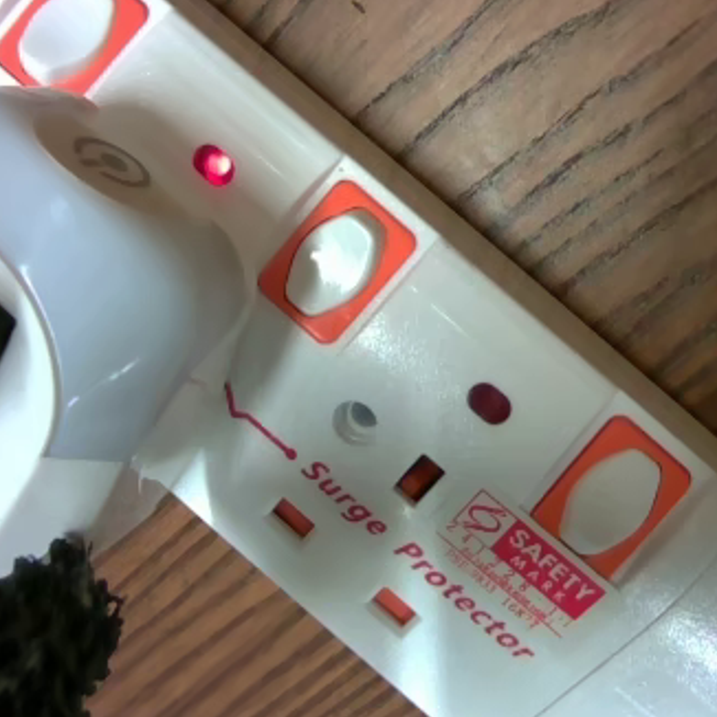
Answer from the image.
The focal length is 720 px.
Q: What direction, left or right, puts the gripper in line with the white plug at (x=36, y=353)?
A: For alignment with the white plug at (x=36, y=353), the direction of travel is left.
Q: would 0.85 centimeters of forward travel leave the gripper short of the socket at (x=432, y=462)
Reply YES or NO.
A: YES
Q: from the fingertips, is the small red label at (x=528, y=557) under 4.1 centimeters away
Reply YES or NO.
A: YES
